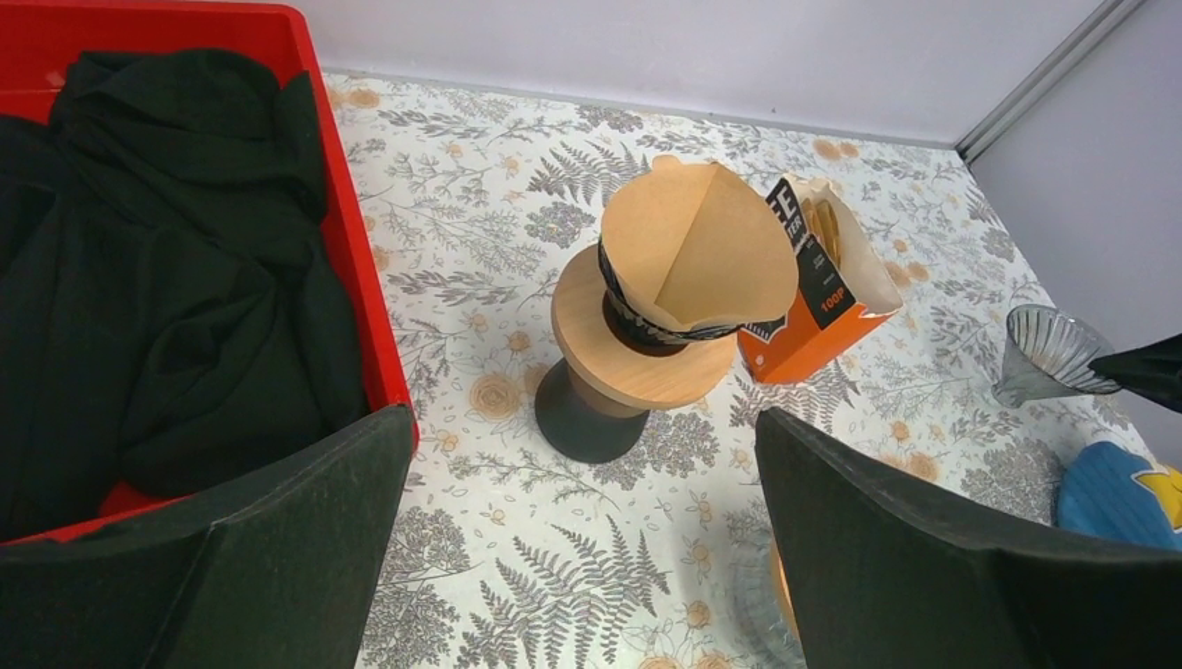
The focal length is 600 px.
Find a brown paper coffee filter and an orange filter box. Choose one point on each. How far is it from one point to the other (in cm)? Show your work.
Brown paper coffee filter: pixel (696, 240), depth ≈ 35.2 cm
Orange filter box: pixel (848, 298), depth ≈ 45.3 cm
Gap across the image ≈ 13.5 cm
Depth gap = 45.3 - 35.2 = 10.1 cm
Total distance = √(gap across the image² + depth gap²) = √(13.5² + 10.1²) = 16.9 cm
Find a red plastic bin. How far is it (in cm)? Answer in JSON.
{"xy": [55, 28], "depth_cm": 45.8}
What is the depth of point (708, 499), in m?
0.480
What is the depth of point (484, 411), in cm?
46.4
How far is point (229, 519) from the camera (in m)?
0.078
